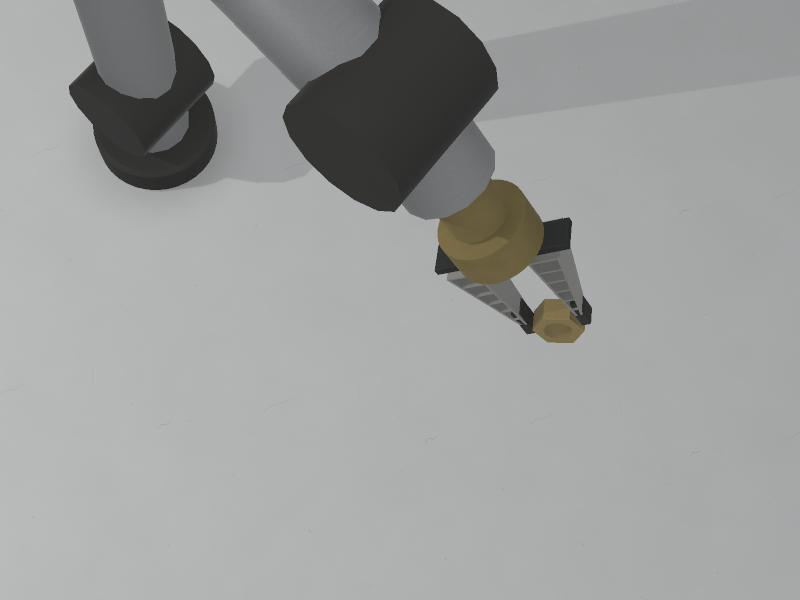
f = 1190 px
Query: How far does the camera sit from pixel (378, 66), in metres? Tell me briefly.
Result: Approximately 0.643 m.
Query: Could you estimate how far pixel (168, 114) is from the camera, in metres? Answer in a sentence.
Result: Its depth is about 1.019 m.
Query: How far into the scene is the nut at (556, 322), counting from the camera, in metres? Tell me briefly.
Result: 0.838 m.
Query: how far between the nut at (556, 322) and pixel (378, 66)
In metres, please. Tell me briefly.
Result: roughly 0.270 m
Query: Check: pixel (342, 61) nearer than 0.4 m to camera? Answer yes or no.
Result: no
